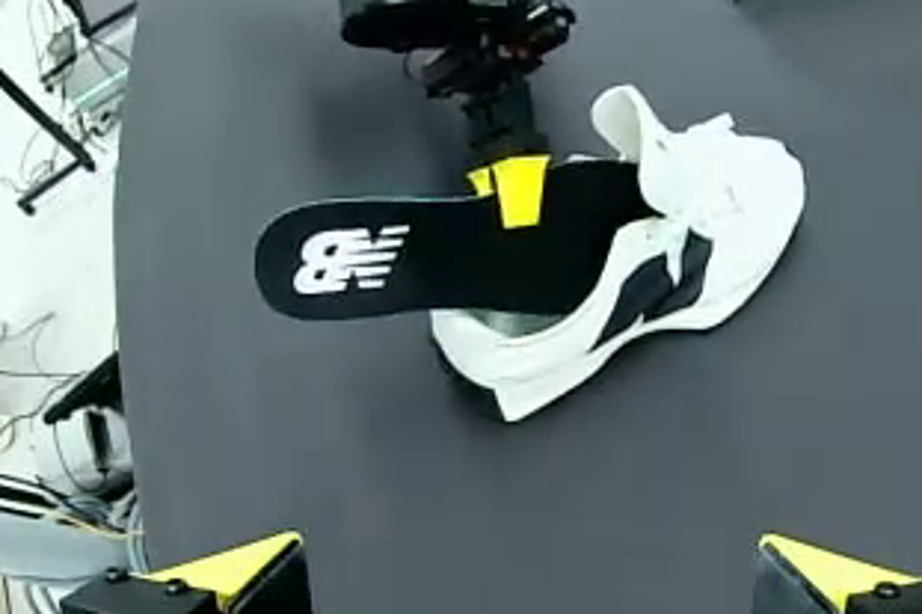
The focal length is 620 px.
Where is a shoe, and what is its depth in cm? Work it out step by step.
Pixel: (721, 191)
Opposite edges: (504, 418), (731, 125)
Apparent size = √((731 − 504)² + (418 − 125)²) = 371 px
Real size ≈ 25.0 cm
Distance = focal length × real size ÷ apparent size = 620 × 25.0 ÷ 371 = 41.8 cm
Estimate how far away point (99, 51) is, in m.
1.439
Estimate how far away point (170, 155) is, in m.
0.569
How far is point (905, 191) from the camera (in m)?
0.454
